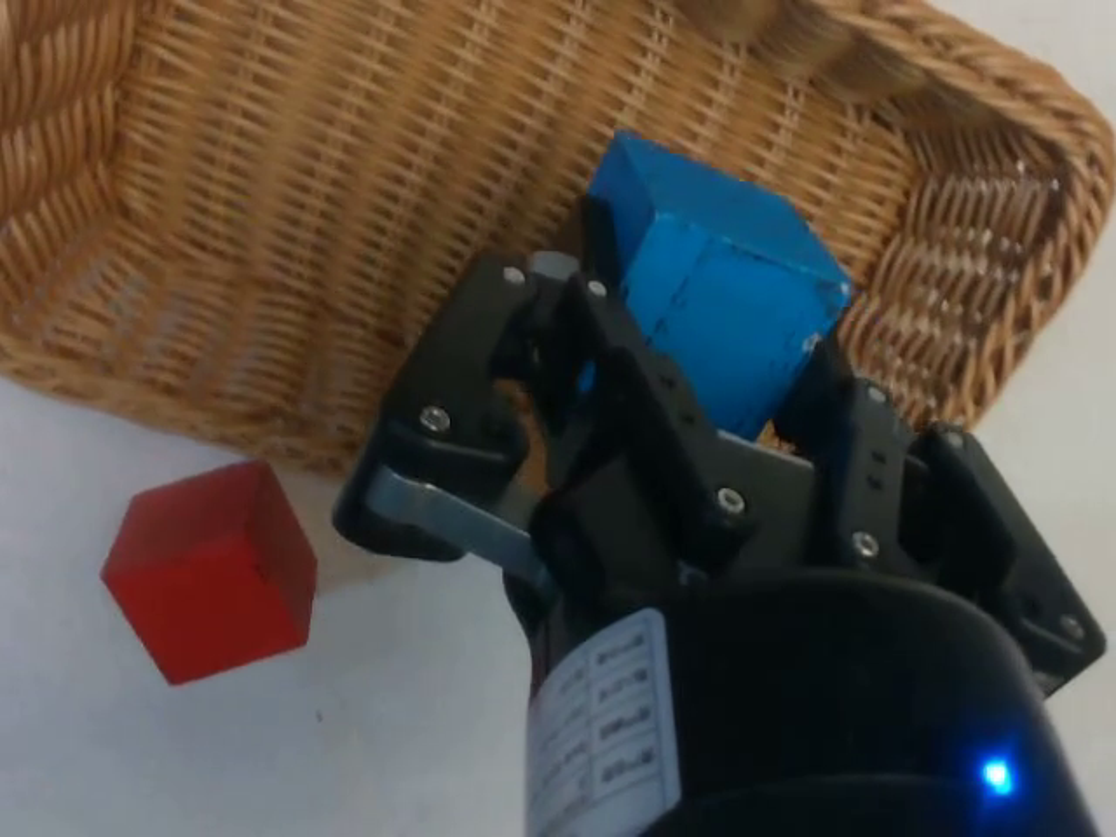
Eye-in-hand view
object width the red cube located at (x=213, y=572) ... 7 cm
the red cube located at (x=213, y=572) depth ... 34 cm
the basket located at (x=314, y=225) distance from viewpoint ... 33 cm
